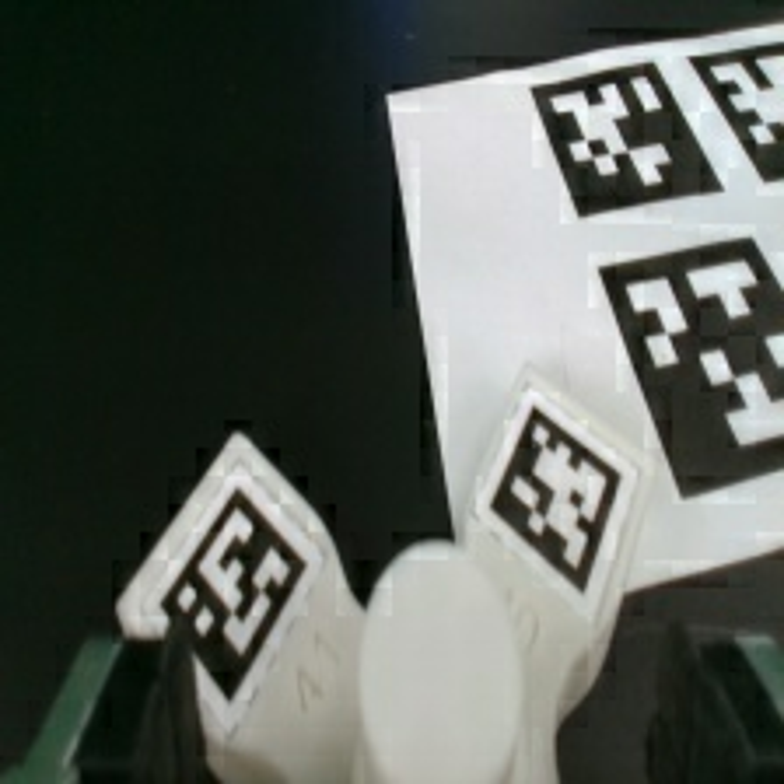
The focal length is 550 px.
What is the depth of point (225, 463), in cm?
11.8
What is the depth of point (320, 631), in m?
0.101
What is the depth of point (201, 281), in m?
0.163
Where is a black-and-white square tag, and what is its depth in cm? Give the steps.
Location: (617, 138)
Endpoints: (559, 154), (685, 125)
Size in the image = √((685 - 559)² + (154 - 125)²) = 129 px
True size ≈ 4.4 cm
Distance = focal length × true size / size in the image = 550 × 4.4 / 129 = 18.8 cm
